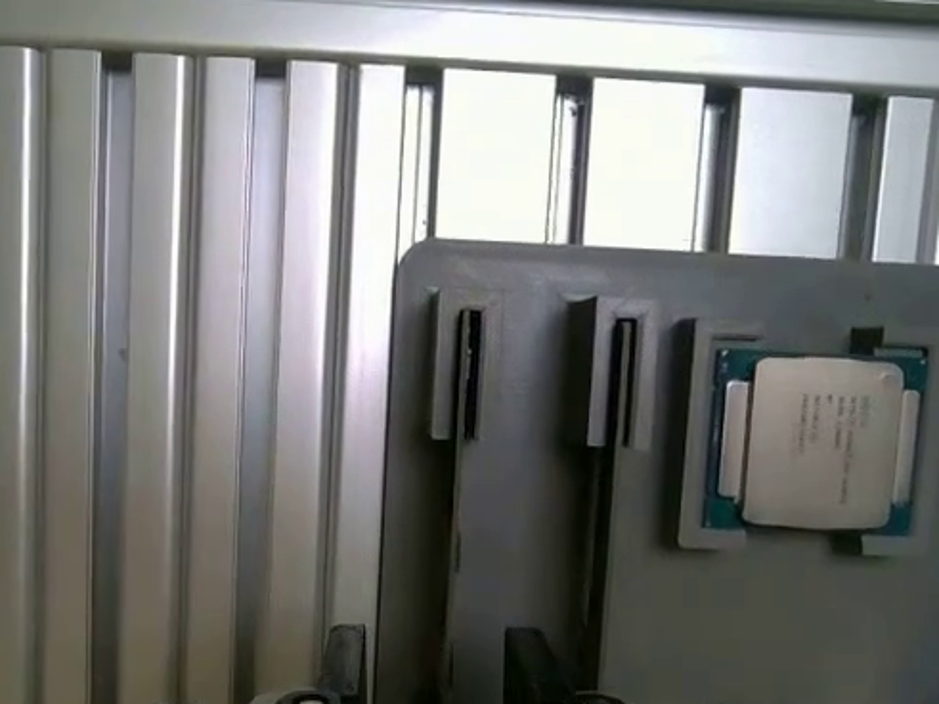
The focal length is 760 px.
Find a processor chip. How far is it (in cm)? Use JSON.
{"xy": [815, 444], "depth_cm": 18.3}
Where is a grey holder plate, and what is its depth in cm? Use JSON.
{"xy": [758, 638], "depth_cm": 20.1}
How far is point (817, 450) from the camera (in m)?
0.183
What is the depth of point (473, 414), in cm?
18.0
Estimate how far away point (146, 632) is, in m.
0.207
